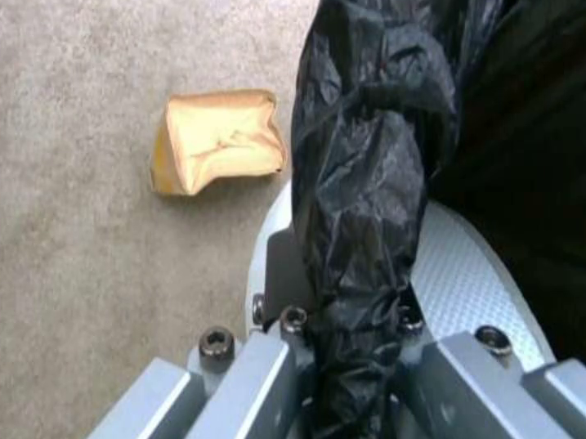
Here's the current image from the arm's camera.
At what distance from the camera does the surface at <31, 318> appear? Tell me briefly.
It's about 41.2 centimeters away.
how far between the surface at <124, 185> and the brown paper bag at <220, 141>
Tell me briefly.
roughly 12.6 centimeters
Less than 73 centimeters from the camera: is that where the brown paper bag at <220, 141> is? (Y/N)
Y
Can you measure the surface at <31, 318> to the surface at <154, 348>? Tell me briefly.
Best guess: 12.7 centimeters.
